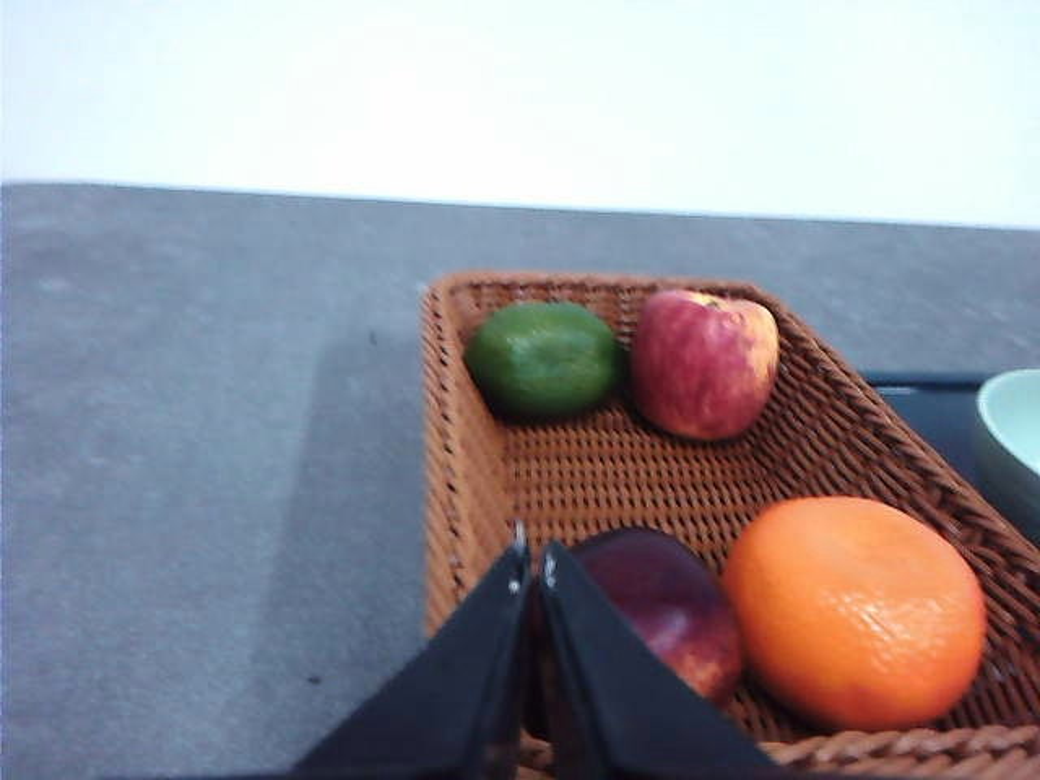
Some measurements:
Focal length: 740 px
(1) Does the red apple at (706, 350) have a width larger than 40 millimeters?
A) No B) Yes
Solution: B)
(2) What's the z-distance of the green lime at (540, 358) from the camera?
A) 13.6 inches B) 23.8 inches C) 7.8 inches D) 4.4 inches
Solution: A)
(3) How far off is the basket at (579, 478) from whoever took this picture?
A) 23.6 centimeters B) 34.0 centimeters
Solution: B)
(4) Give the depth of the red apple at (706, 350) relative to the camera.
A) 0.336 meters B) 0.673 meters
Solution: A)
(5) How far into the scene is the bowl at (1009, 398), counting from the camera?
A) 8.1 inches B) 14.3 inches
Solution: B)
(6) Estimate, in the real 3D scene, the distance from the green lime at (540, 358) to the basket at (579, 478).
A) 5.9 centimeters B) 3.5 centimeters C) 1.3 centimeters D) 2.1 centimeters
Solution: A)
